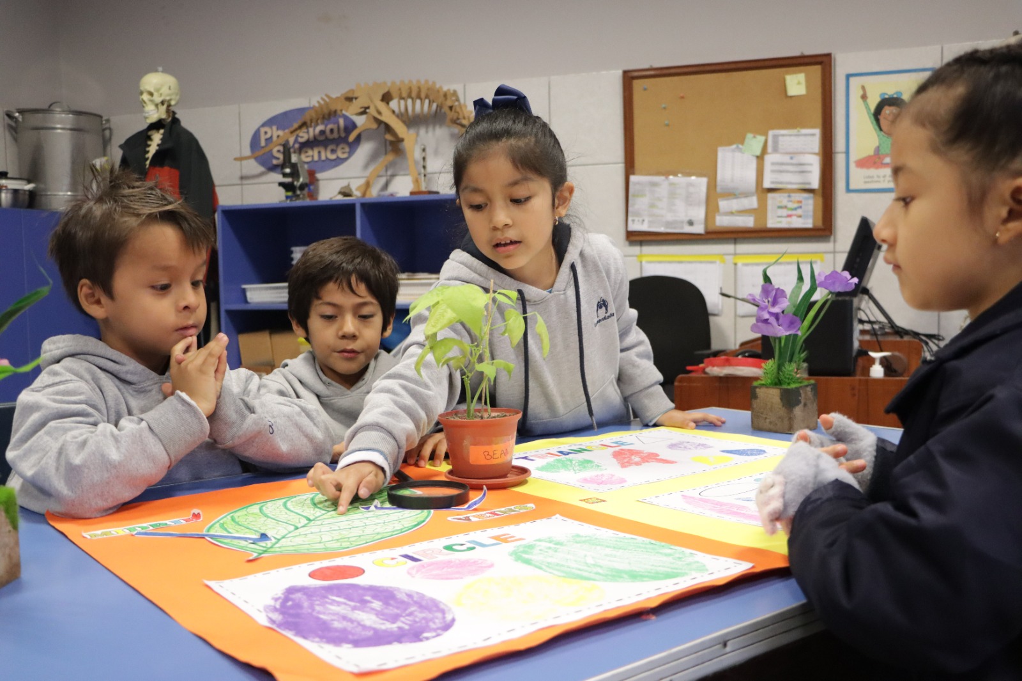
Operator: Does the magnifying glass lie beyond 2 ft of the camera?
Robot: yes
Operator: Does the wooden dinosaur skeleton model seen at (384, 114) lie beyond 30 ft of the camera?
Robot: no
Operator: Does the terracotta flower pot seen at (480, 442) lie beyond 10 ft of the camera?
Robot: no
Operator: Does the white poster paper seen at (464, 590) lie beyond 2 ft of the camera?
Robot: yes
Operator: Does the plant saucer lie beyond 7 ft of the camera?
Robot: no
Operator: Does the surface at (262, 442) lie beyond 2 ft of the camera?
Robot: yes
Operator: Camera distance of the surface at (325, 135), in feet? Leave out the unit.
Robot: 14.0
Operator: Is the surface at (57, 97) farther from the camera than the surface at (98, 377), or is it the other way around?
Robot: surface at (57, 97)
